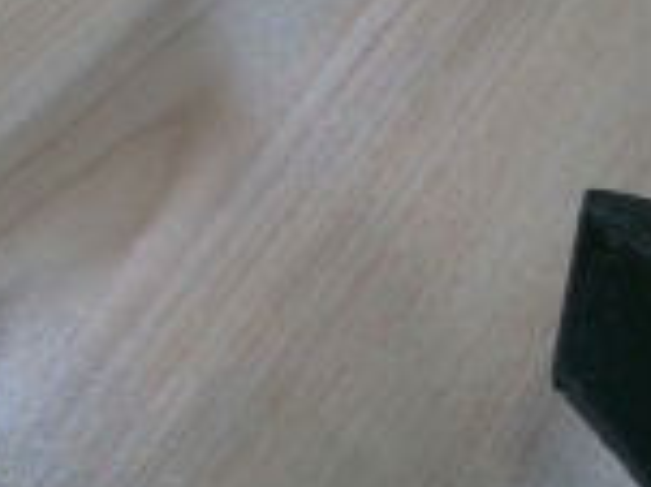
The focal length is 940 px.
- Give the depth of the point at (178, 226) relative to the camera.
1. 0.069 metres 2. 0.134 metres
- 2
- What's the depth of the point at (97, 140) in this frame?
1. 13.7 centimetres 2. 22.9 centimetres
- 1
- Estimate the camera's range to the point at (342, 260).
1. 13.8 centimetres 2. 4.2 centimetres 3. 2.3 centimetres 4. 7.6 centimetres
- 1
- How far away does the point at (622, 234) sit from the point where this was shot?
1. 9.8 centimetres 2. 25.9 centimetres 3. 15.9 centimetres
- 1
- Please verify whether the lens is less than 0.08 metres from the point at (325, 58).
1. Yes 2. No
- 2
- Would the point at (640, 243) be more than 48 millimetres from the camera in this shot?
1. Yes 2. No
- 1
